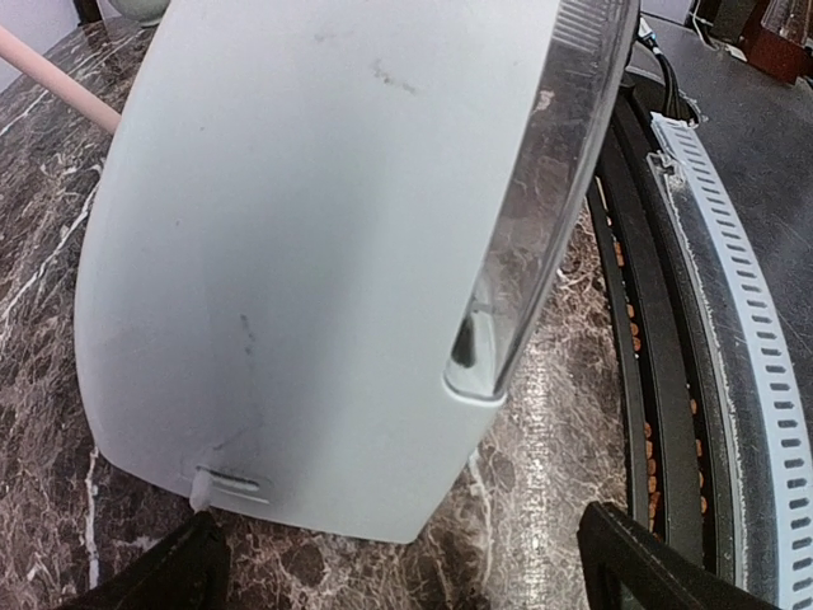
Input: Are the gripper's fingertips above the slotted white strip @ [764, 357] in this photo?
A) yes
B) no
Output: B
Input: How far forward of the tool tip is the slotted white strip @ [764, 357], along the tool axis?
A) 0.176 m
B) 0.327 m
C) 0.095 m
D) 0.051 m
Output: C
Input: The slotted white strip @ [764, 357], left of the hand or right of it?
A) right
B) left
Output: A
